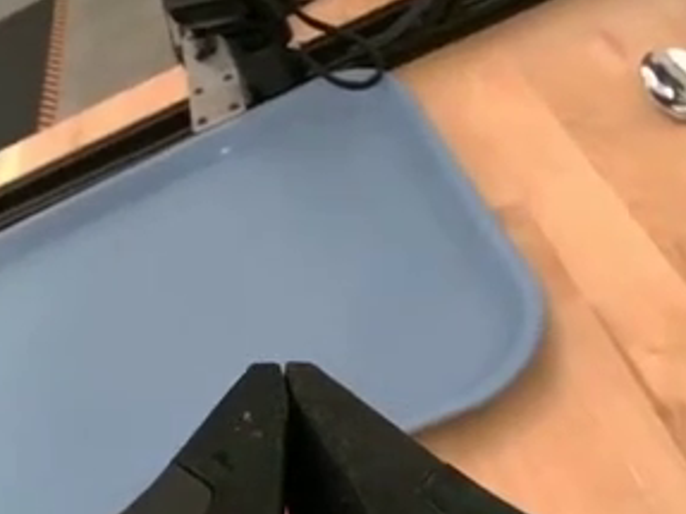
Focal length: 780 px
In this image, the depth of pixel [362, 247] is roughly 53.8 cm.
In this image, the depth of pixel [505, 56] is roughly 63.4 cm.
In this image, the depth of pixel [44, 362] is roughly 56.6 cm.
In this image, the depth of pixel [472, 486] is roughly 7.3 cm.
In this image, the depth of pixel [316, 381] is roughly 10.0 cm.
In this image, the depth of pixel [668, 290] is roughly 44.4 cm.
